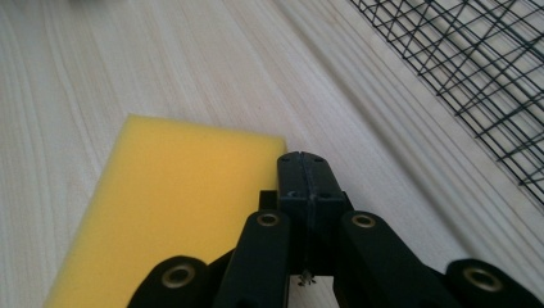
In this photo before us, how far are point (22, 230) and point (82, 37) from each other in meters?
0.121

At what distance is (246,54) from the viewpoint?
16.0 cm

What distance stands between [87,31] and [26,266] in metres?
0.143

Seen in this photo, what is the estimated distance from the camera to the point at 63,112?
0.161 meters

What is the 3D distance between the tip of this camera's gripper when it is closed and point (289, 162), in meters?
0.018

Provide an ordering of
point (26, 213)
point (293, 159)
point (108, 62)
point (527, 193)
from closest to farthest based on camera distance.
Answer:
point (293, 159), point (527, 193), point (26, 213), point (108, 62)

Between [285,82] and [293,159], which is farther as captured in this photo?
[285,82]

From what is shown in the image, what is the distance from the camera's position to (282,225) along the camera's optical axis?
6.7cm

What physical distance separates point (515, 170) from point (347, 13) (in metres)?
0.116

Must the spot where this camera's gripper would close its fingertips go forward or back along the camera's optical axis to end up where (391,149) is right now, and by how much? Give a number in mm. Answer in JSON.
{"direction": "forward", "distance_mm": 19}

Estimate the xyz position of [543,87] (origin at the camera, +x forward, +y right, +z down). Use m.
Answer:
(0.132, 0.130, -0.031)

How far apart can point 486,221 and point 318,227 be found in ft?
0.291

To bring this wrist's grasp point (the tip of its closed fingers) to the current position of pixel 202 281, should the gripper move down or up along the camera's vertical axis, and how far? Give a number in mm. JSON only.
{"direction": "down", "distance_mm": 18}

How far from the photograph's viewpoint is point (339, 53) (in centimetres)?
15.3

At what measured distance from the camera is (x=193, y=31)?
0.171m

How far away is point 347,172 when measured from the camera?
0.130 m

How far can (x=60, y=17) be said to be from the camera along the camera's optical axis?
189 millimetres

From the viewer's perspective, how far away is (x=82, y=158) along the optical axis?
0.149m

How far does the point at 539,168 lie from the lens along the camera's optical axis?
120 mm

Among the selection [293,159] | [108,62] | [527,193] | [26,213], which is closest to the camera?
[293,159]

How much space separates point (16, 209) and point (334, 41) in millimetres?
192

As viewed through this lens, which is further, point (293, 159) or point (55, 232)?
point (55, 232)

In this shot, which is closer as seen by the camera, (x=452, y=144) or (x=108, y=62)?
(x=452, y=144)

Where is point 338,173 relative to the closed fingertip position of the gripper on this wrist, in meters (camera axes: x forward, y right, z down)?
(0.018, 0.022, 0.003)

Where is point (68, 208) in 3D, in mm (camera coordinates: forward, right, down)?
(140, -103, 28)

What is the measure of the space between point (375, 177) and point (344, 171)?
0.046 feet

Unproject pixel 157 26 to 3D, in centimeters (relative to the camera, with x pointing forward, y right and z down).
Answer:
(17.6, -7.3, -8.1)
